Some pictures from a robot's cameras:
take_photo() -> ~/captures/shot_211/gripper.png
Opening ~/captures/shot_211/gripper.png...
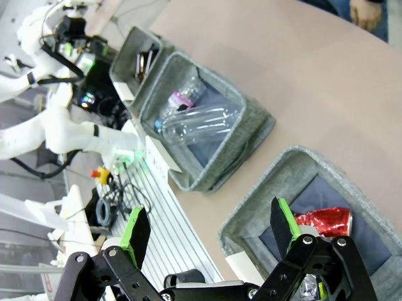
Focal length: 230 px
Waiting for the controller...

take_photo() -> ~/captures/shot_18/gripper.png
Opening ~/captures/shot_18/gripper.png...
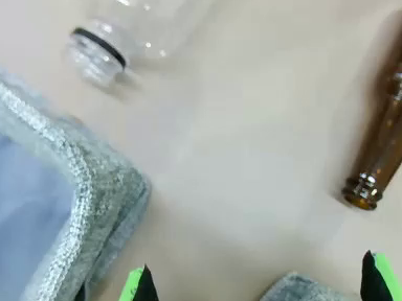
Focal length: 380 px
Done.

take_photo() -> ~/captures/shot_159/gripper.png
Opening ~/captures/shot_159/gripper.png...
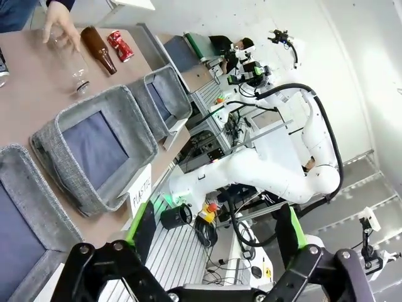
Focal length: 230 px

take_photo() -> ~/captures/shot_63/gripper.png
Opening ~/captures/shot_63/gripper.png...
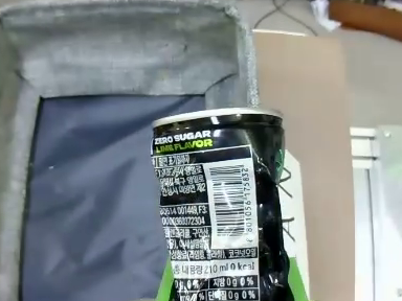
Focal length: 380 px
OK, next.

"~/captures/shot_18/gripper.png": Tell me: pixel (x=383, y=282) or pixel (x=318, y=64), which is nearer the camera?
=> pixel (x=383, y=282)
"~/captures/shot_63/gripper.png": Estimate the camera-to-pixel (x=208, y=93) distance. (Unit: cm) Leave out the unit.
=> 34.9
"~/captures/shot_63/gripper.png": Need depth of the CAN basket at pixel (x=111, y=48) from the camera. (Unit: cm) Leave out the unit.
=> 33.2
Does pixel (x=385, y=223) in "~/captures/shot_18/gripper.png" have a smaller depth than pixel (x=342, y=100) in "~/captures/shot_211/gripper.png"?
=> Yes.
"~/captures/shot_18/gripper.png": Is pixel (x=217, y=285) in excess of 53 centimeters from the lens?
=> No.
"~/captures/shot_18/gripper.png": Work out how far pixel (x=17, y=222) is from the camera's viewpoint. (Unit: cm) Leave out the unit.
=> 24.1
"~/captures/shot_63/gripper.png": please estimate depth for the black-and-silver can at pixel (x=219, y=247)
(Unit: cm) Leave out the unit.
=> 12.7
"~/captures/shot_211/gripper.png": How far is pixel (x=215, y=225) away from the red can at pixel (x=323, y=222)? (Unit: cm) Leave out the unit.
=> 25.0
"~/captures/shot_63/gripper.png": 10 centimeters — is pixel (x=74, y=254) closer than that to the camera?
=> No.
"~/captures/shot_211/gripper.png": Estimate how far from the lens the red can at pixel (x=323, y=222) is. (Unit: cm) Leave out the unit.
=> 29.6
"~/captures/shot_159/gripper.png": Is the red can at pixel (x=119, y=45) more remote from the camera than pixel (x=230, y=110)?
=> No.
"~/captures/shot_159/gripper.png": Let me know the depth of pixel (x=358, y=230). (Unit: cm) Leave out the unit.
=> 250.8
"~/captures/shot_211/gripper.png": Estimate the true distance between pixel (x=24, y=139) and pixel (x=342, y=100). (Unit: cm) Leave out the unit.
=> 96.4
